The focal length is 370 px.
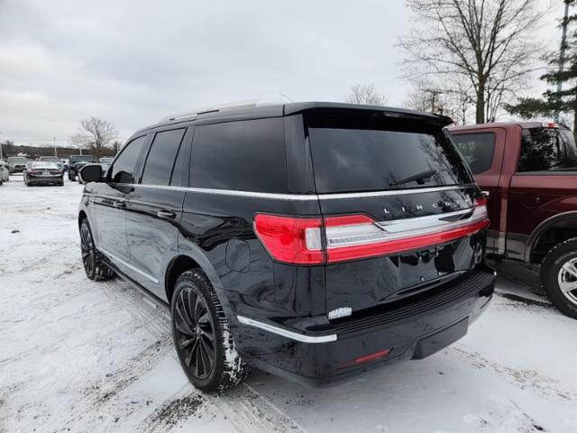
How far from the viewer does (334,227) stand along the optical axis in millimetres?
1753

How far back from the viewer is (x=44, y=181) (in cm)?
2173

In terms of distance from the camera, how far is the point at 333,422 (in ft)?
7.27

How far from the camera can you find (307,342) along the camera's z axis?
1720mm

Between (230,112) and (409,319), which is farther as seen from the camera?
(230,112)

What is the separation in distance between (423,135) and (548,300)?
283cm

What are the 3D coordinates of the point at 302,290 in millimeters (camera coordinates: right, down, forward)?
(66, 349, 1730)

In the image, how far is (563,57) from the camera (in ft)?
54.4

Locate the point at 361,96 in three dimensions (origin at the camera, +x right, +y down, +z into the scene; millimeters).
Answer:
(5938, -9654, 29781)

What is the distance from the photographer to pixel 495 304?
3930mm

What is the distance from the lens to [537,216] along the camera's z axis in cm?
377

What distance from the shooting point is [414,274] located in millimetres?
2051

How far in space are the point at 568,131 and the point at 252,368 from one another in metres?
4.67

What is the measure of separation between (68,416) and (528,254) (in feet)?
14.2

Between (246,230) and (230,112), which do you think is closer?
(246,230)

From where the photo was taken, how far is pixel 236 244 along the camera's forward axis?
2.04m

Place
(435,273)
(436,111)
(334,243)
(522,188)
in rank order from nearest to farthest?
1. (334,243)
2. (435,273)
3. (522,188)
4. (436,111)

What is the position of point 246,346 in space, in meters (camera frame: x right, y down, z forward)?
(-0.24, 0.73, 2.07)

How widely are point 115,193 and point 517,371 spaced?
3864mm

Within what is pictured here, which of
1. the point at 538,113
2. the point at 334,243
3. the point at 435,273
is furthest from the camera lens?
the point at 538,113

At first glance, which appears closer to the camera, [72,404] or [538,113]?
[72,404]

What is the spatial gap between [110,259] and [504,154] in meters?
4.55

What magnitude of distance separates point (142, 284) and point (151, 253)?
19.2 inches
